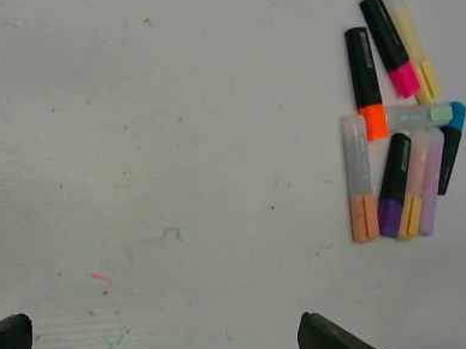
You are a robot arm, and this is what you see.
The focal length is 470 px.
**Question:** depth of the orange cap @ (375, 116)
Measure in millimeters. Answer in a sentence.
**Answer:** The estimated depth of the orange cap @ (375, 116) from the camera is 438 millimeters.

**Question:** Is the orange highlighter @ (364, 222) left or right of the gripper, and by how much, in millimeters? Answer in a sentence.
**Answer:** For the fingers to line up with the orange highlighter @ (364, 222), the hand should shift 165 millimeters right.

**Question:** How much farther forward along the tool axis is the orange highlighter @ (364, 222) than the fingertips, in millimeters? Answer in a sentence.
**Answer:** The approach depth from the fingertips to the orange highlighter @ (364, 222) is about 222 millimeters.

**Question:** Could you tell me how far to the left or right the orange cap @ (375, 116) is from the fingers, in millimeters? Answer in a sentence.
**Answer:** The sideways correction needed to align the end effector with the orange cap @ (375, 116) is 177 millimeters right.

